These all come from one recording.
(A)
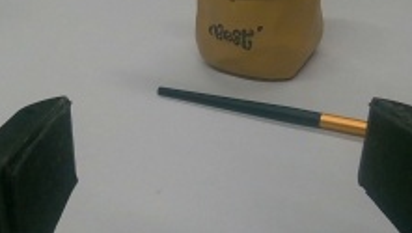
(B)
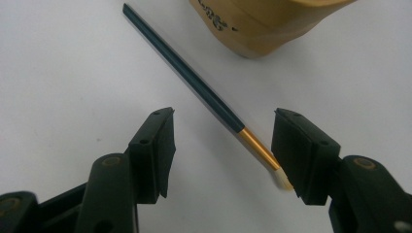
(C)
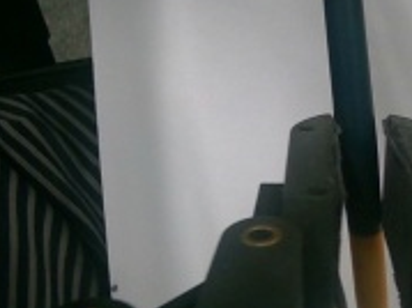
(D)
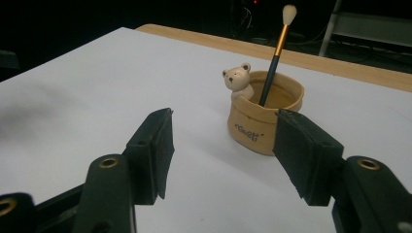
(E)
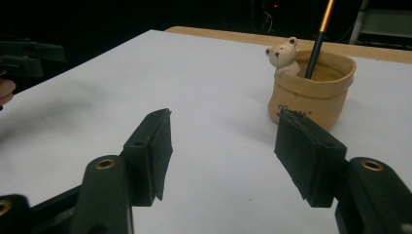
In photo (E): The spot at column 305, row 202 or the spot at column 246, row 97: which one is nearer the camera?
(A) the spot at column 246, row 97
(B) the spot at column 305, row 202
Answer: B
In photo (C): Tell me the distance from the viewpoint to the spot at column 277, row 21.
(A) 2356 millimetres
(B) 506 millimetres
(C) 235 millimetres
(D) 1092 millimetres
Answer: C
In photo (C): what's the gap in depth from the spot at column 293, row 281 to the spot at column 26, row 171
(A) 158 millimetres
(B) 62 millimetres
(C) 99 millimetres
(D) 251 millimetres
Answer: D
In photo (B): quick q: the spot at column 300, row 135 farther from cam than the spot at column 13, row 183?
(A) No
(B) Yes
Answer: A
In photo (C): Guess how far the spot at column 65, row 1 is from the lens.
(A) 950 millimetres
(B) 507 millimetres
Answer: A
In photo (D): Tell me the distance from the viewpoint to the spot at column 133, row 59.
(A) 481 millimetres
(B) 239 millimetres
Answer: A
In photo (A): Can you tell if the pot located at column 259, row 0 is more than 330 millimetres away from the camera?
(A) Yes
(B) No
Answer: B
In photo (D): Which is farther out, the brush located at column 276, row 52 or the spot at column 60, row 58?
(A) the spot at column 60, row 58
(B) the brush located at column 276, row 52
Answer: A
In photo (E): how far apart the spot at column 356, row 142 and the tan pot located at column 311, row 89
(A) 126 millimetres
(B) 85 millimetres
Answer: B
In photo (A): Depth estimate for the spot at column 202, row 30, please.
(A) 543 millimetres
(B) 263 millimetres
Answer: B
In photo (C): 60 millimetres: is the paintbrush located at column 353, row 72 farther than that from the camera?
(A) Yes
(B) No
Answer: A
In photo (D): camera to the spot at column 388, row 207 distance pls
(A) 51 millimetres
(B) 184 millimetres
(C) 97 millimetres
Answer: A
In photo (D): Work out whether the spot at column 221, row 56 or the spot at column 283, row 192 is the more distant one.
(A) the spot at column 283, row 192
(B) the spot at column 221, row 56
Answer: B
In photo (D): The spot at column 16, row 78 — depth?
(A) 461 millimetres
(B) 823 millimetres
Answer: A
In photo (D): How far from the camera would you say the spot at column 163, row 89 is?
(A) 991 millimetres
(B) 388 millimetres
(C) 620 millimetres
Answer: B
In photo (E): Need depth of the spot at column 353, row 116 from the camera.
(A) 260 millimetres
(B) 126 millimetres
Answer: A
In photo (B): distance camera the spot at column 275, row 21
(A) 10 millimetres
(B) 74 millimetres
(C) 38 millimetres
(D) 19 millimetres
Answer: B
